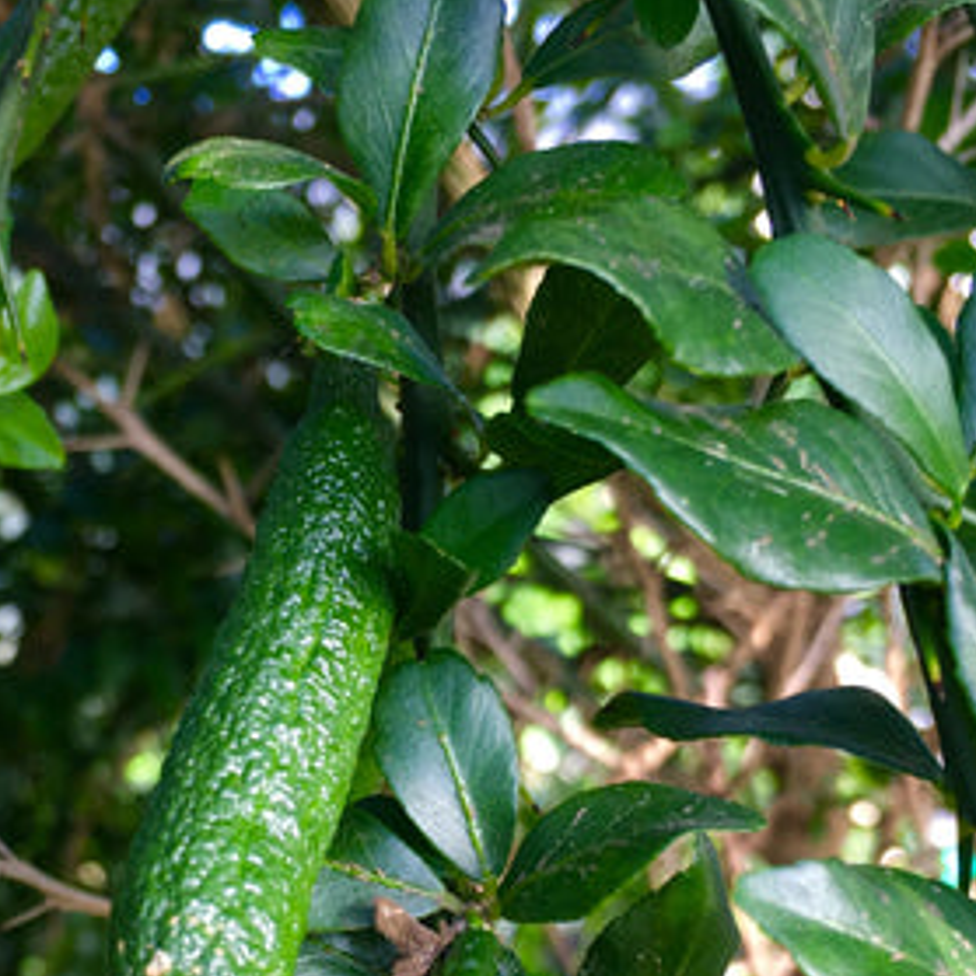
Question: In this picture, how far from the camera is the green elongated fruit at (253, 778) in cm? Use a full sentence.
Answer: From the viewpoint of this photo, the green elongated fruit at (253, 778) is 23.6 cm away.

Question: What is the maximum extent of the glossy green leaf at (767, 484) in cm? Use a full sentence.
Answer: Judging from the image, the glossy green leaf at (767, 484) is about 4.0 cm long.

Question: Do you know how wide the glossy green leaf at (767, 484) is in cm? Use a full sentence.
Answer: For the glossy green leaf at (767, 484), the width is 1.6 cm.

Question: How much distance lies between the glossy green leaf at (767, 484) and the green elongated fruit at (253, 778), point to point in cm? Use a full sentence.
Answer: The distance from the glossy green leaf at (767, 484) to the green elongated fruit at (253, 778) is 5.4 cm.

